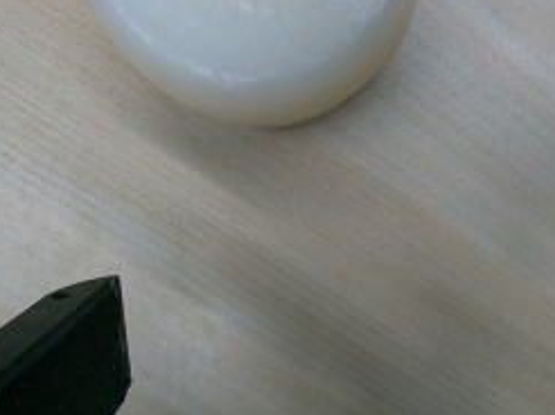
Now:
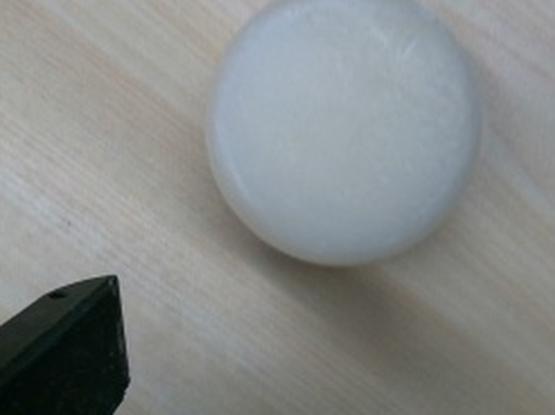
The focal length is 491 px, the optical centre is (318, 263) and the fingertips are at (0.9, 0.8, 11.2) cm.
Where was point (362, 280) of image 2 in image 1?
[308, 162]
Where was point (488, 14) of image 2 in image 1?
out of view
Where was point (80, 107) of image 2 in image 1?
out of view
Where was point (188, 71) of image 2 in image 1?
out of view
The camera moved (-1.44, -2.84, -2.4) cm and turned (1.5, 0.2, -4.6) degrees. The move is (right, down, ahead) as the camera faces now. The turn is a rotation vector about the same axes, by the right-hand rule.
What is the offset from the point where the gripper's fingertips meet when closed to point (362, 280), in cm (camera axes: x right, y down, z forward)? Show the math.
Match in image 1: (308, 162)
Lens distortion: small
With the camera's turn undone = (308, 162) rotated by (-1.5, -0.2, 4.6) degrees = (314, 175)
Shift in y = 175 - 280 = -105 px
Pixels from centre = 175 - 263 = -88 px
Depth = (focal length * move down - pixels from centre * move ahead) / shift = (491 * (-2.84) - (-88) * (-2.4)) / (-105) = (-1394.44 - 211.2) / (-105) = -1605.64 / (-105) = 15.3 cm
Right of the camera = (x - centre x) * depth / focal length = (362 - 318) * 15.3 / 491 = 1.4 cm
Down from the camera = (y - centre y) * depth / focal length = (280 - 263) * 15.3 / 491 = 0.5 cm
From the fingertips = (right, down, depth) - fingertips = (1.4, 0.5, 15.3) - (0.9, 0.8, 11.2) = (0.5, -0.3, 4.1) cm
Between the fingers? no
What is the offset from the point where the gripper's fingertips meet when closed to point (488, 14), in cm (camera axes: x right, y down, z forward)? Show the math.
Match in image 1: out of view, so can't triangulate
Depth by eye ~ 14.2 cm
Right of the camera = (x - centre x) * depth / focal length = (488 - 318) * 14.2 / 491 = 4.9 cm
Down from the camera = (y - centre y) * depth / focal length = (14 - 263) * 14.2 / 491 = -7.2 cm
From the fingertips = (right, down, depth) - fingertips = (4.9, -7.2, 14.2) - (0.9, 0.8, 11.2) = (4.0, -8.0, 3.0) cm
Between the fingers? no
